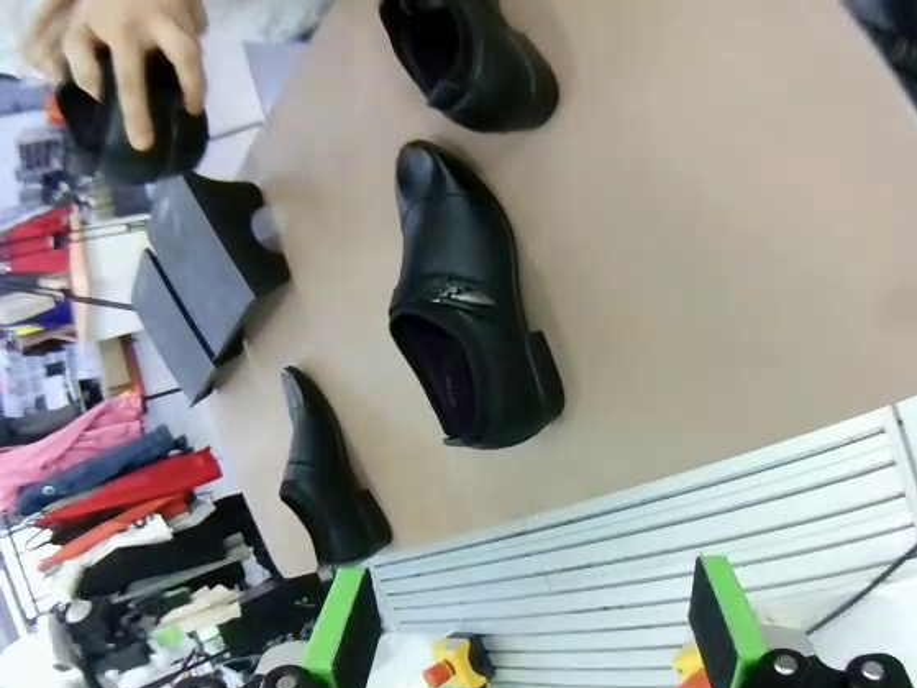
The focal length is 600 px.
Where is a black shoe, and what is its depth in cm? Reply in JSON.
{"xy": [486, 370], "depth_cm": 42.9}
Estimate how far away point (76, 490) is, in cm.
166.3
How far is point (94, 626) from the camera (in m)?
0.579
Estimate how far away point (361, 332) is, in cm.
64.8
